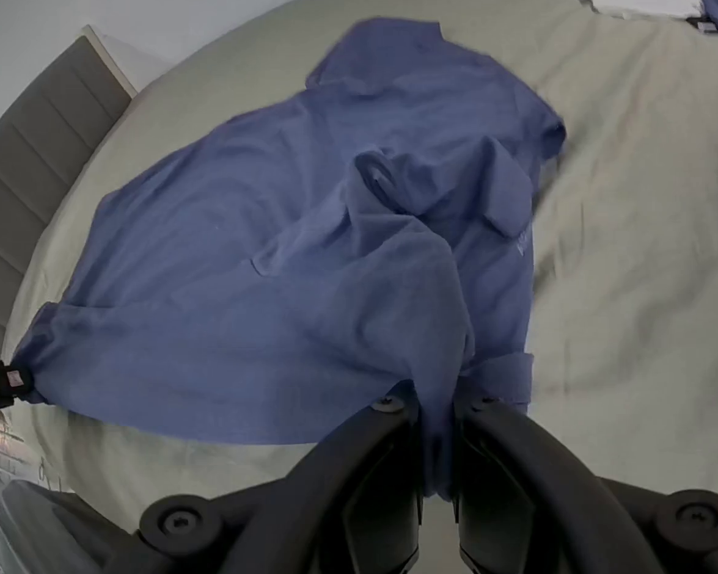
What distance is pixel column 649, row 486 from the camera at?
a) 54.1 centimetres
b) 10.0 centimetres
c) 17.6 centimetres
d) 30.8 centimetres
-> b
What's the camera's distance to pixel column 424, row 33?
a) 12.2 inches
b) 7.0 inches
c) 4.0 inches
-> a
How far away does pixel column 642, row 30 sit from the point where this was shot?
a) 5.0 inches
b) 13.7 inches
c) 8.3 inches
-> c
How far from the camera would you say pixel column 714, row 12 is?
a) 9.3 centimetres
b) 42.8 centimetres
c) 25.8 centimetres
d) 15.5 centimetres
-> d
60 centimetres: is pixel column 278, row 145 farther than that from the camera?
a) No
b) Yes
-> a
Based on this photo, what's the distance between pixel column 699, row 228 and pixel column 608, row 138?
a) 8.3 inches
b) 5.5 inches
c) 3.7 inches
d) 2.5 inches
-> c
